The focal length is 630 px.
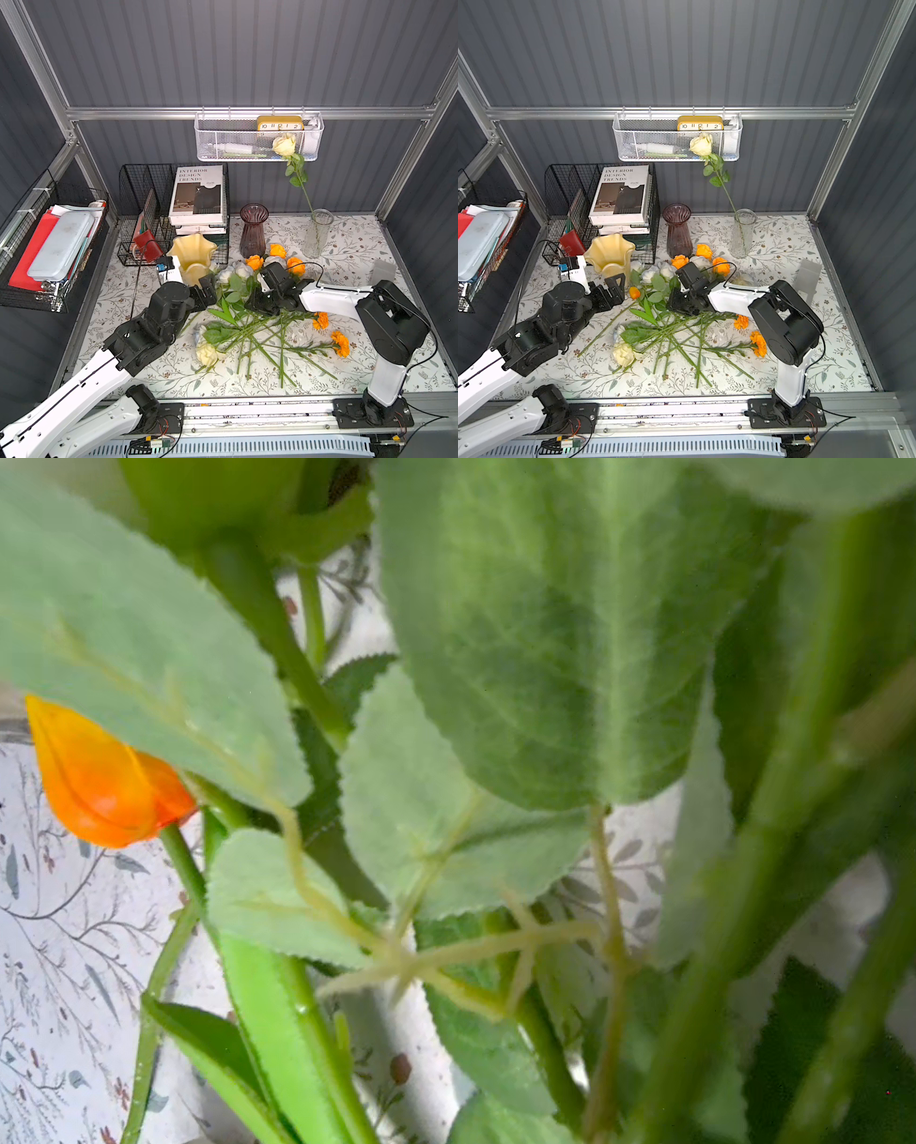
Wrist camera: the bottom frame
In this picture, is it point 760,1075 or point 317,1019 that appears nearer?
point 760,1075

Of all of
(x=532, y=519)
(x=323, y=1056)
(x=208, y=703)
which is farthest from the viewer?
(x=323, y=1056)

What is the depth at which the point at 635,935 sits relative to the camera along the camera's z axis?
0.331 feet

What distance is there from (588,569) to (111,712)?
6.5 cm

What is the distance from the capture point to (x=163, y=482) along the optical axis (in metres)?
0.097

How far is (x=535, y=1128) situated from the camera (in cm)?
11.8

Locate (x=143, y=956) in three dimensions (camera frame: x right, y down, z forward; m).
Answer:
(-0.114, 0.055, 0.254)

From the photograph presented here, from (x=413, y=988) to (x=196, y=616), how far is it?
0.300ft

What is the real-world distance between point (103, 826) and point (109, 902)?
5.18 inches

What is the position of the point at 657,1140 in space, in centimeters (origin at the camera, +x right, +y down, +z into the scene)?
(2.8, 4.5, 8.3)

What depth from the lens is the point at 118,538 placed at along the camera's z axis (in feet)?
0.240

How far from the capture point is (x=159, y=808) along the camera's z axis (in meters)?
0.153

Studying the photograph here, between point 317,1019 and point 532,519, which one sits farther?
point 317,1019

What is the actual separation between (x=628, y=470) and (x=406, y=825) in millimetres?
51

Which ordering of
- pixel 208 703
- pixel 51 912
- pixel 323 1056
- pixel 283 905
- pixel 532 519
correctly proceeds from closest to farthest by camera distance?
pixel 532 519 < pixel 208 703 < pixel 283 905 < pixel 323 1056 < pixel 51 912

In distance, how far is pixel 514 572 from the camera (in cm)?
6.6

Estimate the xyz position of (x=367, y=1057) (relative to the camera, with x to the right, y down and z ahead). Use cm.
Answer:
(-2.2, 6.1, 16.2)

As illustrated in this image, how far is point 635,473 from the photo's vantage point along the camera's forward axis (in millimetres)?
60

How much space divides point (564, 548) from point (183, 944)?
0.652 feet

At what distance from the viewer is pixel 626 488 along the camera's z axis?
6.1 centimetres

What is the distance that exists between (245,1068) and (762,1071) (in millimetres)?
123

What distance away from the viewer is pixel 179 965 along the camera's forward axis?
23.1cm

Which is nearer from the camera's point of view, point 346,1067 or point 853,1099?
point 853,1099
